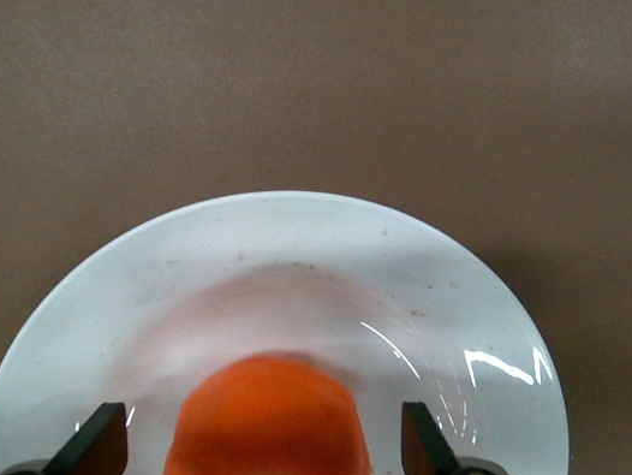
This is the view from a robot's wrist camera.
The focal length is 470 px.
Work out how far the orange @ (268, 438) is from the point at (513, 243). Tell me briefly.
The straight-line distance between the orange @ (268, 438) and the point at (513, 243) is 13 cm.

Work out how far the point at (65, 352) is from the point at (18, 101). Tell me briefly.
The straight-line distance between the point at (65, 352) and the point at (18, 101) is 10 cm.

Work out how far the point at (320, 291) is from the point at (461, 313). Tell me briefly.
The straight-line distance between the point at (320, 291) and the point at (461, 313) is 6 cm.

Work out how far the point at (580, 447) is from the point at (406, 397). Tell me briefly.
The straight-line distance between the point at (580, 447) and the point at (406, 397) is 9 cm.

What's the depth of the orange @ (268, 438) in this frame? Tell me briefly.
Measured from the camera, the orange @ (268, 438) is 16 cm away.

